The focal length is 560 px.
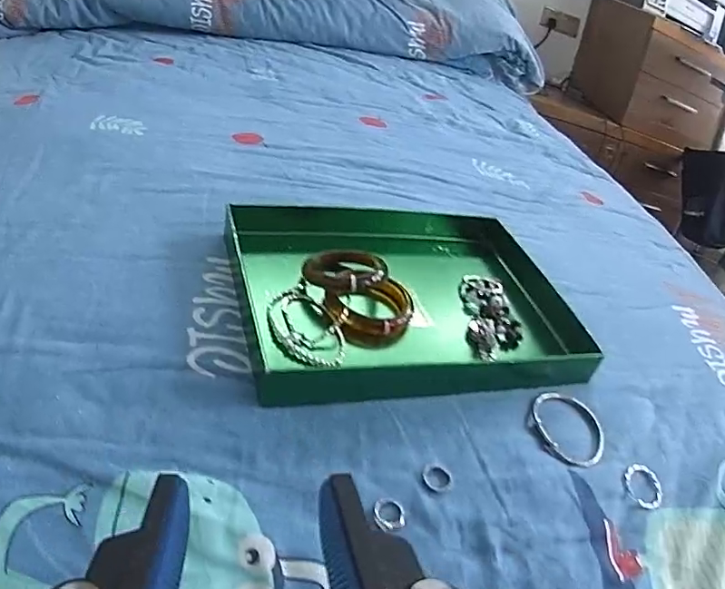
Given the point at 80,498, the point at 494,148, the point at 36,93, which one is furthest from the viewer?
the point at 494,148

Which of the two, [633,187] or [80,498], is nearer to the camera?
[80,498]

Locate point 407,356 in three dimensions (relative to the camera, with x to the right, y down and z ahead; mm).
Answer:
(37, 48, 441)

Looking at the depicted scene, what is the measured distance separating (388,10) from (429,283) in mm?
1057

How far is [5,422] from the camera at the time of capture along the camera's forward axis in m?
0.302

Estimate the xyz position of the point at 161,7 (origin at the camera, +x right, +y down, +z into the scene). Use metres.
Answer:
(-0.443, -0.699, 1.146)

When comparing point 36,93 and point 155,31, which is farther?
point 155,31

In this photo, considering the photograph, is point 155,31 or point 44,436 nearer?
point 44,436

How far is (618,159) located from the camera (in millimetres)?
1800

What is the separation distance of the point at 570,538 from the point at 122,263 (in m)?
0.418

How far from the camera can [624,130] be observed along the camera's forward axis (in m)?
1.747

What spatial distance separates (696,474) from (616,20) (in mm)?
1862

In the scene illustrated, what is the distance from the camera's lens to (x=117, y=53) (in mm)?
989

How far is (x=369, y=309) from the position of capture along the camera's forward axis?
474 millimetres

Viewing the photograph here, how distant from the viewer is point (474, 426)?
1.309 feet

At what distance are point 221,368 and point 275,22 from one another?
1.111m

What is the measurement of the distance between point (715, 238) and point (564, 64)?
34.32 inches

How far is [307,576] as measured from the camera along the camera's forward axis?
0.935ft

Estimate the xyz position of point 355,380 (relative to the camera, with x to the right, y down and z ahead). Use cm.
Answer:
(-0.4, 5.8, 37.5)

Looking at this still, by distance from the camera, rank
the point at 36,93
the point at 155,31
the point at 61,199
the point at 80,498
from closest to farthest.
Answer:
the point at 80,498 → the point at 61,199 → the point at 36,93 → the point at 155,31

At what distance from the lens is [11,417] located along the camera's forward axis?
30.5cm

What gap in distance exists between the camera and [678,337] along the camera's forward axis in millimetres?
590

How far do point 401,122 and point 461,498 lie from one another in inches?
28.48
